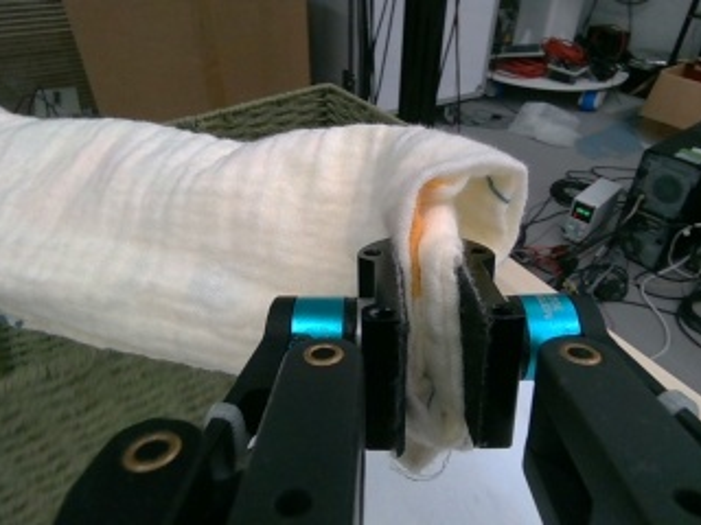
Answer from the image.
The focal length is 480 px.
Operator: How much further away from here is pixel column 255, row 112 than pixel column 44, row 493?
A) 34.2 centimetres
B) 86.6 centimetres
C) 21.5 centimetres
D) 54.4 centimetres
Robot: C
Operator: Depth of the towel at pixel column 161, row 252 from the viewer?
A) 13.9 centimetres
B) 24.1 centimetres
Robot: A
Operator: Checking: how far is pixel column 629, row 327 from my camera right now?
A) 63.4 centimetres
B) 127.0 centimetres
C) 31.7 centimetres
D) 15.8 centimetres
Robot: B
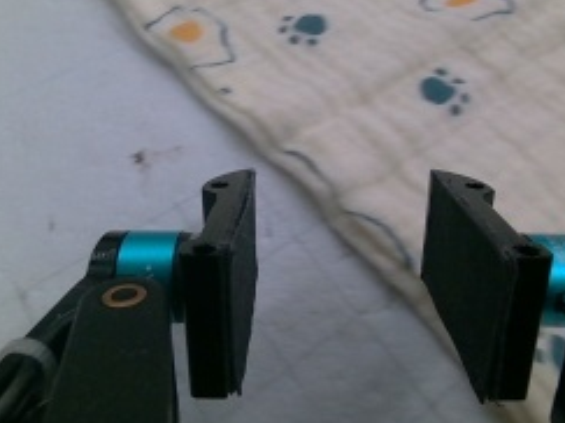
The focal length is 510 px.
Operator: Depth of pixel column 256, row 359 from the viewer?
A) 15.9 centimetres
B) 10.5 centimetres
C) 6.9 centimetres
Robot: B
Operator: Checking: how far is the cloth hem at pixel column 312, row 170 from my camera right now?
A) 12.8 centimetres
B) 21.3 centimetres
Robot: A
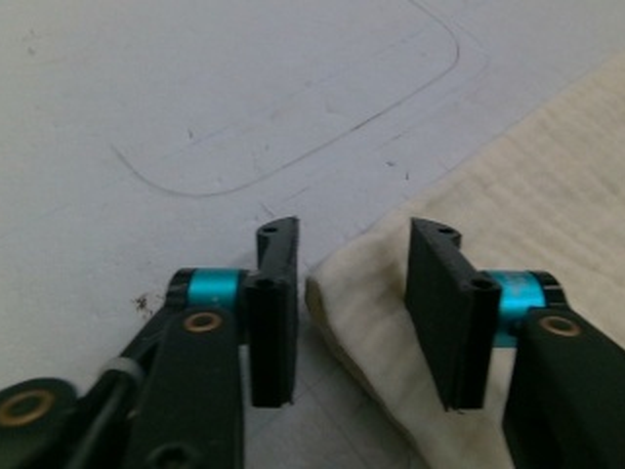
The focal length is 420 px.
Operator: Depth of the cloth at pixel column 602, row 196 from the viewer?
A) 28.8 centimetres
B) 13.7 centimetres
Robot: B
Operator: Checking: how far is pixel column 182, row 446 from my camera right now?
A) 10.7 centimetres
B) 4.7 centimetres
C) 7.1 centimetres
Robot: B
